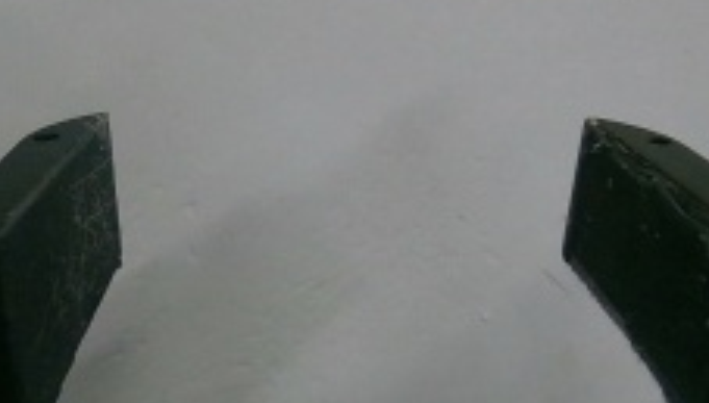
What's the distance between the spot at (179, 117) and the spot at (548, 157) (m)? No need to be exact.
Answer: 0.08m
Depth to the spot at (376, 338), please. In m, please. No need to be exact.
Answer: 0.13m
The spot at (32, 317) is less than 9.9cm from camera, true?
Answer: yep
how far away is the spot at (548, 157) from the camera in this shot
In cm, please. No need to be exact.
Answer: 16cm
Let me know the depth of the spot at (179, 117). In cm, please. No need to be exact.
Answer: 14cm
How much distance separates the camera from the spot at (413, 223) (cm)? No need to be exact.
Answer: 14cm
